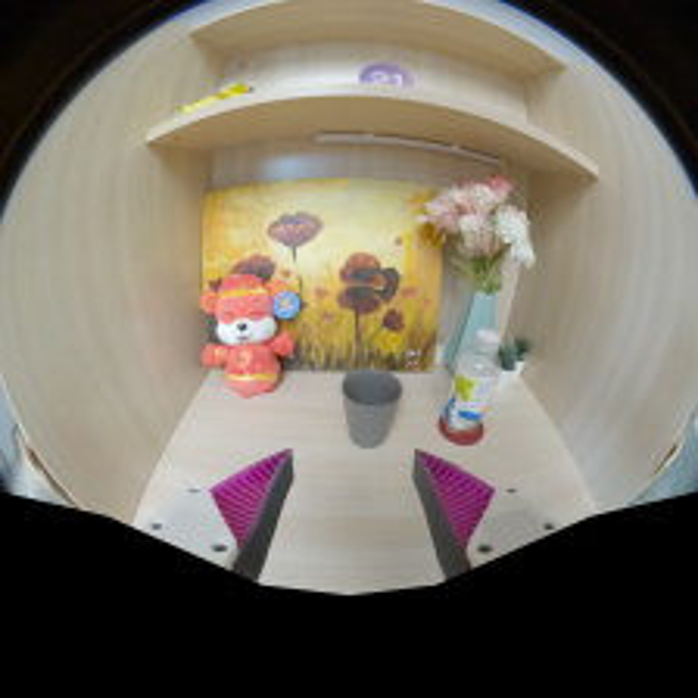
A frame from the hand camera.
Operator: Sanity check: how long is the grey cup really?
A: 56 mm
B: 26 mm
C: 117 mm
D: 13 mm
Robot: C: 117 mm
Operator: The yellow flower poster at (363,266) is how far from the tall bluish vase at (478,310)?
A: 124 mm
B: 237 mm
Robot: B: 237 mm
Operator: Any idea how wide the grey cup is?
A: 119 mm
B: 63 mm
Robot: B: 63 mm
